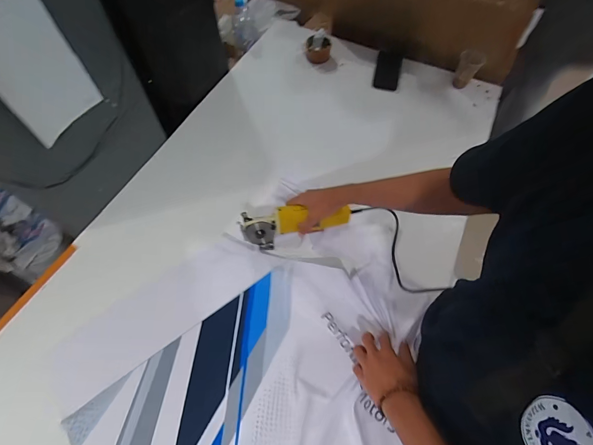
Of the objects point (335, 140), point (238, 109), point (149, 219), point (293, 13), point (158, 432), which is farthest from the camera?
point (293, 13)

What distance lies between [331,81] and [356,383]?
0.836 metres

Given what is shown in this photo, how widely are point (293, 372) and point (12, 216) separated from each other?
58.49 inches

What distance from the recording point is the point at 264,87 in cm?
92.7

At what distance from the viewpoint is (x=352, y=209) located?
70.8 cm

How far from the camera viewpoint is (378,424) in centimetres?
55.3

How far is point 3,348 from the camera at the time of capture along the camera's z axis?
1.985ft

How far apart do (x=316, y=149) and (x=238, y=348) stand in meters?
0.675

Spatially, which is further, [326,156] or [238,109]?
[326,156]

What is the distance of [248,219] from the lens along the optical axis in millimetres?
665

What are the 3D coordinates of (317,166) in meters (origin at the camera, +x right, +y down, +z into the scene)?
(0.070, -0.188, 1.031)

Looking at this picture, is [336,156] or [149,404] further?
[336,156]

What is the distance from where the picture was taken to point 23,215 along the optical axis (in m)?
1.372

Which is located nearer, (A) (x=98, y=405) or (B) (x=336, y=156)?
(A) (x=98, y=405)

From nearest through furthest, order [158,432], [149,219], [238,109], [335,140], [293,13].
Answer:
1. [158,432]
2. [149,219]
3. [238,109]
4. [335,140]
5. [293,13]

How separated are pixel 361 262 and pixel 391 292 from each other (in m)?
0.087

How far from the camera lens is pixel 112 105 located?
65.7cm

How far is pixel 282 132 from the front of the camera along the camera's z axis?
3.257 ft

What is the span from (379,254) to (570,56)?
3.216 feet

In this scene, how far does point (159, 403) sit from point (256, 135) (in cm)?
74.0

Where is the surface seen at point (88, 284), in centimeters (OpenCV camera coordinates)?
(-45.7, 13.7, 67.8)

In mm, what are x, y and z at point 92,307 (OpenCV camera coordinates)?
(-445, 186, 675)

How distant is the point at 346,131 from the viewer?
40.43 inches
